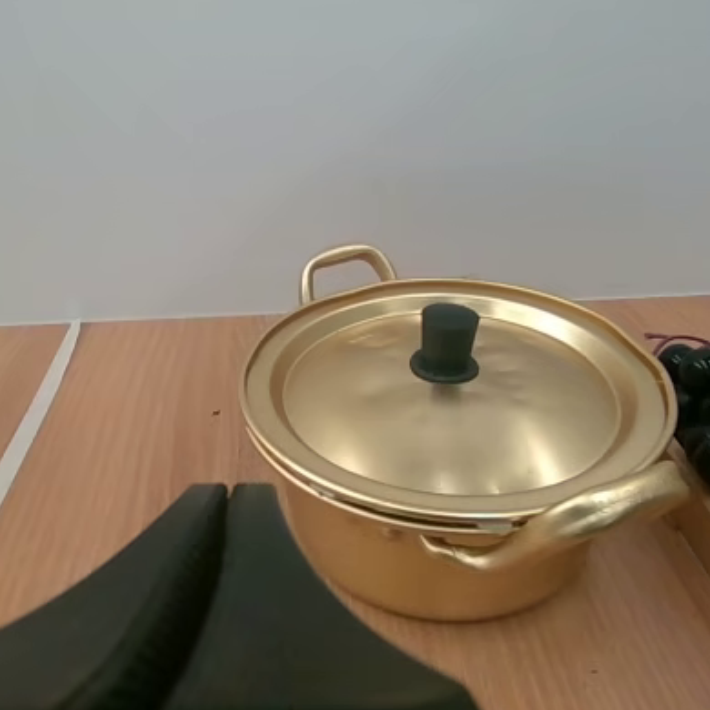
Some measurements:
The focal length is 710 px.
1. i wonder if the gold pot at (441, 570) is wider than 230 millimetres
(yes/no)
no
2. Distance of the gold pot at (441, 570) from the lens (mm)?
244 millimetres
